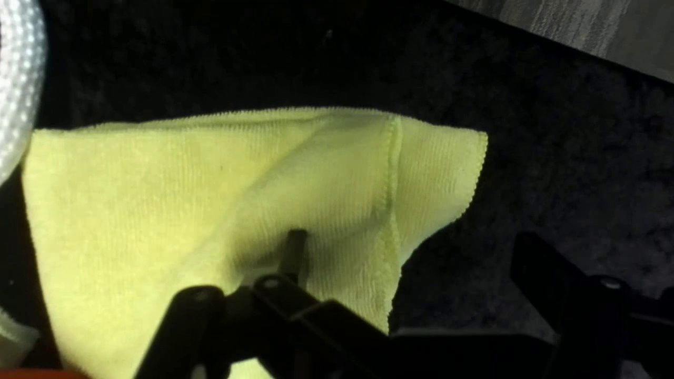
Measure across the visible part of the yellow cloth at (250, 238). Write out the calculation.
Physical span ~ 17.9 cm
Edge pixels: (37, 259), (457, 218)
Span in the image = sqrt((457 - 37)**2 + (259 - 218)**2) = 422 px
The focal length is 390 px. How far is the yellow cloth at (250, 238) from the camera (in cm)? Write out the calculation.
Distance = focal length * physical span / span in the image = 390 * 17.9 / 422 = 16.5 cm
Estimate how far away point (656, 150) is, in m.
0.203
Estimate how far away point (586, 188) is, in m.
0.203
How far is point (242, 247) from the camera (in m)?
0.155
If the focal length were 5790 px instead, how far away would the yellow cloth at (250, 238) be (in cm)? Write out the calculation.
Distance = focal length * physical span / span in the image = 5790 * 17.9 / 422 = 245.6 cm
